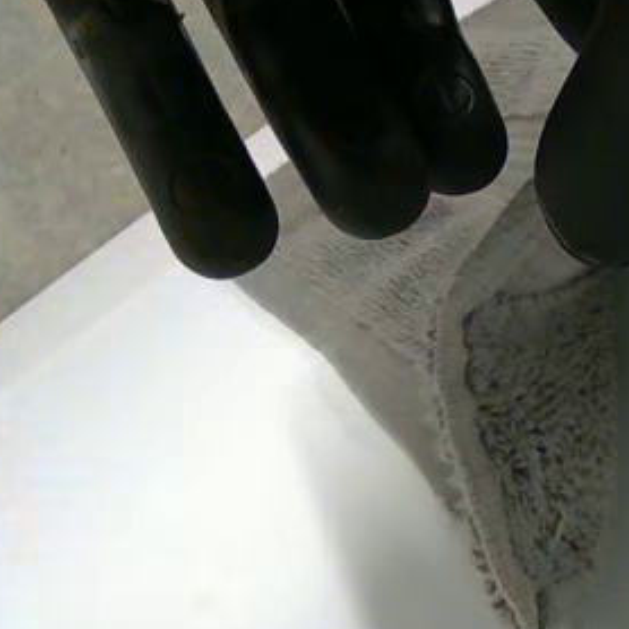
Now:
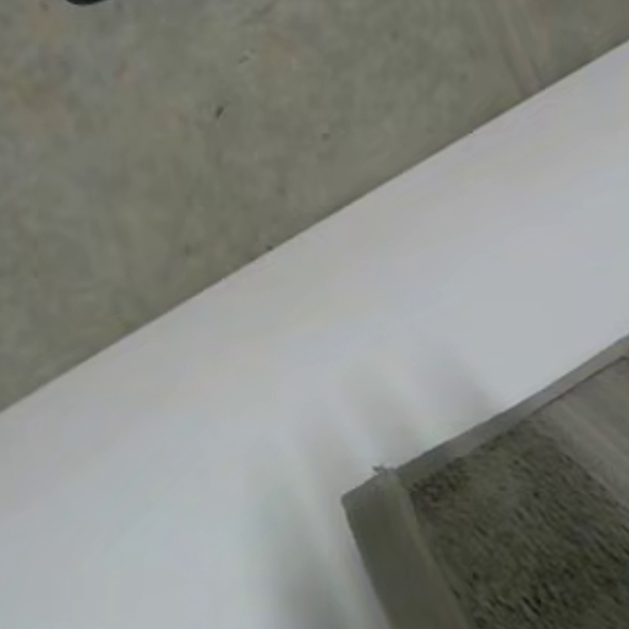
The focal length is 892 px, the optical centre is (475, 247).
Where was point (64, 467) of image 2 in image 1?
[109, 307]
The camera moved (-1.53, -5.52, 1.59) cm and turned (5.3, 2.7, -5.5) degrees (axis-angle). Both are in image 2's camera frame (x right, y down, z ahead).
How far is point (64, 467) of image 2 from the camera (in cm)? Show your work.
In image 1: (109, 307)
Lens distortion: small
Corrected for the turn = (109, 307) rotated by (-5.3, -2.7, 5.5) degrees = (47, 354)
Disparity in y = 354 - 467 = -113 px
Pixels from centre = 354 - 247 = 107 px
Depth = (focal length * move down - pixels from centre * move ahead) / disparity = (892 * (-5.52) - 107 * 1.59) / (-113) = (-4923.84 - 170.13) / (-113) = -5093.97 / (-113) = 45.1 cm
